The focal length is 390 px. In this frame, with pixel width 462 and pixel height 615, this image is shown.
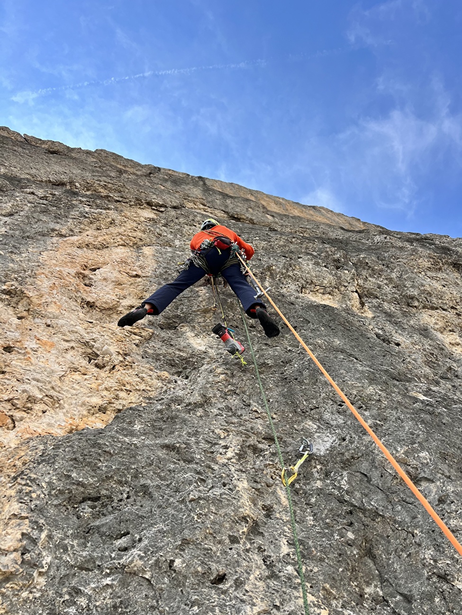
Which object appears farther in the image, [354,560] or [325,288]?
[325,288]

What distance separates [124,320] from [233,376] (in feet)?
4.32

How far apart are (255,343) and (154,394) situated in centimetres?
153

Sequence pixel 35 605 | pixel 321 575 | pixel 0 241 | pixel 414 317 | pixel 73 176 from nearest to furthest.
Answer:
pixel 35 605
pixel 321 575
pixel 0 241
pixel 414 317
pixel 73 176

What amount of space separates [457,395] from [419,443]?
1.45m

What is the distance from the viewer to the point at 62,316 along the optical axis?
4441 millimetres

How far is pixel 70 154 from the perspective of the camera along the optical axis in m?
9.28

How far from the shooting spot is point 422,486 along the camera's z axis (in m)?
3.26

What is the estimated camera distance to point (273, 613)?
2330 mm

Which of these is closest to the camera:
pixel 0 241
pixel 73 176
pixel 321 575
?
pixel 321 575

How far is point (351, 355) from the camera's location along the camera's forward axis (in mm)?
4809

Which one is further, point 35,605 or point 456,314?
point 456,314

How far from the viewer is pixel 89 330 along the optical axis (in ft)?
14.7

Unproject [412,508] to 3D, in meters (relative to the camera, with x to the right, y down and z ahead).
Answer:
(1.42, 1.58, 3.06)

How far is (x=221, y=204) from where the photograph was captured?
9.73 meters

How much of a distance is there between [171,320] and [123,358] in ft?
3.29

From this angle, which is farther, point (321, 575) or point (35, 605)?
point (321, 575)

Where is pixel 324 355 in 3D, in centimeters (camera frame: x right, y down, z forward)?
(113, 58, 470)

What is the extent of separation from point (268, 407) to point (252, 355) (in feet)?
1.82

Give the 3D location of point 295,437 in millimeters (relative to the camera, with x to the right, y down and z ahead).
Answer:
(604, 1223, 3660)

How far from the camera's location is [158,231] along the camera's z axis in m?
6.93

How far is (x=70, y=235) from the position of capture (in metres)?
5.87

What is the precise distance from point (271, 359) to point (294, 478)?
158cm
